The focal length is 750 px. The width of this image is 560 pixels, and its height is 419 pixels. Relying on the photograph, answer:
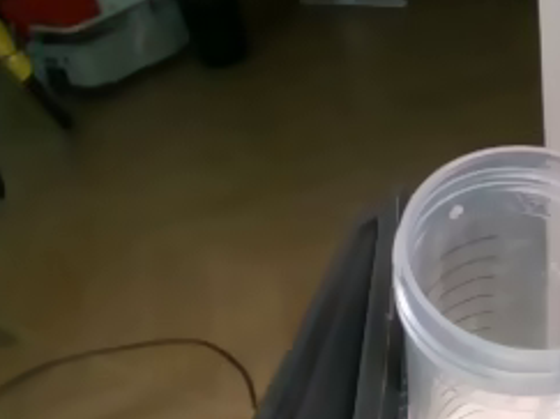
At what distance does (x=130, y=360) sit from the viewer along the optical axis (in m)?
1.678

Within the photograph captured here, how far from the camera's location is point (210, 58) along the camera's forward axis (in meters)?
3.161

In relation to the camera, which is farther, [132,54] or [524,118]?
[132,54]

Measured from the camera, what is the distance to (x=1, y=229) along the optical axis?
91.72 inches

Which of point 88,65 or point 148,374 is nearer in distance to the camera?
point 148,374

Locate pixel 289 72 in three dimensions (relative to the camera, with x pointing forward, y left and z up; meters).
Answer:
(2.813, -0.048, 0.502)

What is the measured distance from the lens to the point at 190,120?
264.5cm

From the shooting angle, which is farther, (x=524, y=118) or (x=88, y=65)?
(x=88, y=65)

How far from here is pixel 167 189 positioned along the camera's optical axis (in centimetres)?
227.3

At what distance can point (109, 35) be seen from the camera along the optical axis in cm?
312.4

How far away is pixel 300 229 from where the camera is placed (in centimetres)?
193.5

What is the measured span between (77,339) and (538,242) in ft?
5.843

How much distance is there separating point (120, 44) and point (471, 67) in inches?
56.66

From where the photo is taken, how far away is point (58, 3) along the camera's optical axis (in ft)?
10.161

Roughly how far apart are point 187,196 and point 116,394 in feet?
2.465

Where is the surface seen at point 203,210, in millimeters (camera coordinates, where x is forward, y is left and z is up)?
(2133, 196, -5)

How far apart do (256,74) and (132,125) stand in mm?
489

